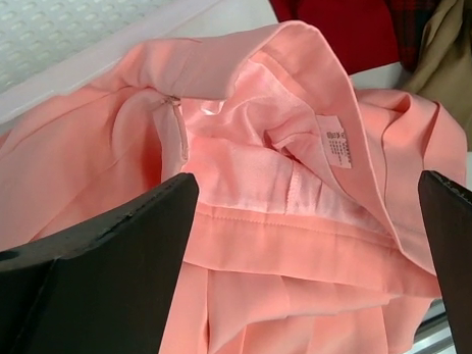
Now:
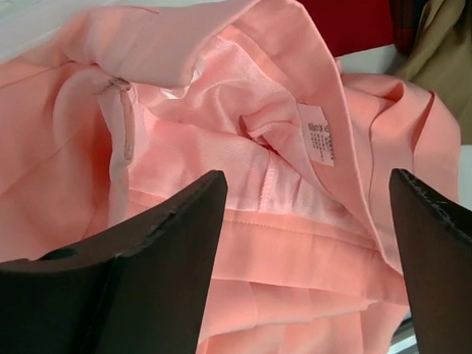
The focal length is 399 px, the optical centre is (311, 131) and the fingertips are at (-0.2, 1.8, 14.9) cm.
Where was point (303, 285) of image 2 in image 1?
[328, 279]
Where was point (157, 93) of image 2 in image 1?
[197, 110]
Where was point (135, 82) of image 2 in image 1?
[186, 98]
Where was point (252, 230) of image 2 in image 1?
[280, 230]
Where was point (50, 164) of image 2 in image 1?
[109, 175]
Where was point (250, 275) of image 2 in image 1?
[281, 270]
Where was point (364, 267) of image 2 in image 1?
[384, 264]
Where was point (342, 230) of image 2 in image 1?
[361, 229]
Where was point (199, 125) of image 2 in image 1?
[230, 139]
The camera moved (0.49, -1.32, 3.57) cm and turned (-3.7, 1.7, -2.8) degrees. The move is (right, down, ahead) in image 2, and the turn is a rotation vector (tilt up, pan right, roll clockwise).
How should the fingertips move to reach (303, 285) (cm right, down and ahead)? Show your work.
In image 1: (328, 279)
Lens distortion: small
With the camera's turn undone = (328, 279) rotated by (3.7, -1.7, 2.8) degrees = (309, 251)
Shift in y = 251 - 285 = -34 px
Pixels from centre = 251 - 131 = 120 px
Depth = (focal length * move down - pixels from centre * move ahead) / shift = (399 * (-1.32) - 120 * 3.57) / (-34) = (-526.68 - 428.4) / (-34) = -955.08 / (-34) = 28.1 cm
Right of the camera = (x - centre x) * depth / focal length = (303 - 311) * 28.1 / 399 = -0.6 cm
Down from the camera = (y - centre y) * depth / focal length = (285 - 131) * 28.1 / 399 = 10.8 cm
From the fingertips = (right, down, depth) - fingertips = (-0.6, 10.8, 28.1) - (-0.2, 1.8, 14.9) = (-0.4, 9.0, 13.2) cm
Between the fingers? no
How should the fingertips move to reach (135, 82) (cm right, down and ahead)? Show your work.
In image 1: (186, 98)
Lens distortion: small
With the camera's turn undone = (186, 98) rotated by (3.7, -1.7, 2.8) degrees = (174, 65)
Shift in x = 174 - 135 = 39 px
Pixels from centre = 174 - 311 = -137 px
Depth = (focal length * move right - pixels from centre * move ahead) / shift = (399 * 0.49 - (-137) * 3.57) / 39 = (195.51 - (-489.09)) / 39 = 684.6 / 39 = 17.6 cm
Right of the camera = (x - centre x) * depth / focal length = (135 - 311) * 17.6 / 399 = -7.8 cm
Down from the camera = (y - centre y) * depth / focal length = (82 - 131) * 17.6 / 399 = -2.2 cm
From the fingertips = (right, down, depth) - fingertips = (-7.8, -2.2, 17.6) - (-0.2, 1.8, 14.9) = (-7.6, -4.0, 2.7) cm
Between the fingers? no
